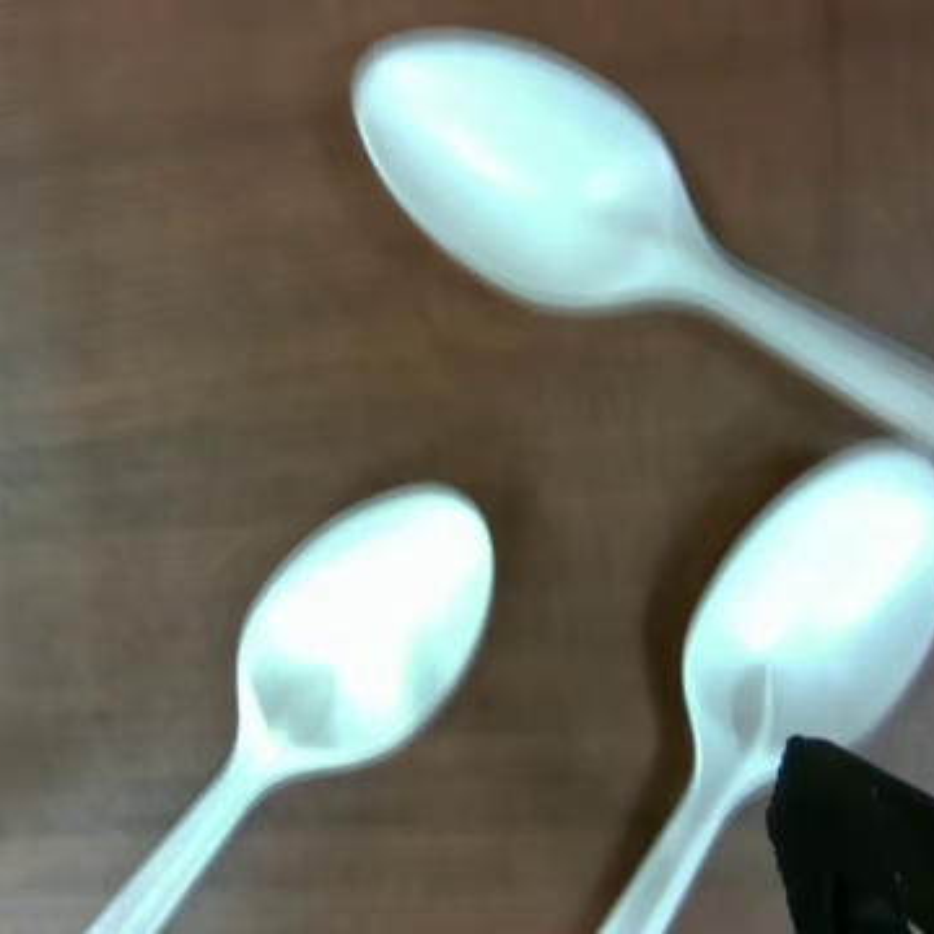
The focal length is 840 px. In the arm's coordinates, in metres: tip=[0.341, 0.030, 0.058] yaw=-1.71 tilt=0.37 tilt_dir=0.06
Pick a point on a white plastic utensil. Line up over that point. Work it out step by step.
White plastic utensil: pixel (818, 621)
Going straight down, the gripper lands at: (389, 636)
Offset right in the picture ~ 0.075 m
Offset up in the picture ~ 0.004 m
Picture right, in the arm's axes = (cos(yaw), sin(yaw)) = (cos(-1.71), sin(-1.71)) = (-0.139, -0.990)
Picture up, in the arm's axes = (-sin(yaw), cos(yaw)) = (0.990, -0.139)
Move = offset right * picture right + offset up * picture up = 0.075 * (-0.139, -0.990) + 0.004 * (0.990, -0.139) = (-0.006, -0.075) m
New position = tip + move = (0.341, 0.030) + (-0.006, -0.075) = (0.335, -0.045) m
Length of the move = sqrt((-0.006)**2 + (-0.075)**2) = 0.075 m
Lined up before the move (within 0.02 m)? 0.075 >= 0.02, so no
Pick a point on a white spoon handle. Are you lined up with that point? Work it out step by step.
White spoon handle: pixel (159, 867)
Going straight down, the gripper lands at: (389, 636)
Offset right in the picture ~ -0.048 m
Offset up in the picture ~ -0.053 m
Picture right, in the arm's axes = (cos(yaw), sin(yaw)) = (cos(-1.71), sin(-1.71)) = (-0.139, -0.990)
Picture up, in the arm's axes = (-sin(yaw), cos(yaw)) = (0.990, -0.139)
Move = offset right * picture right + offset up * picture up = -0.048 * (-0.139, -0.990) + (-0.053) * (0.990, -0.139) = (-0.046, 0.055) m
New position = tip + move = (0.341, 0.030) + (-0.046, 0.055) = (0.295, 0.085) m
Length of the move = sqrt((-0.046)**2 + 0.055**2) = 0.072 m
Lined up (within 0.02 m)? 0.072 >= 0.02, so no
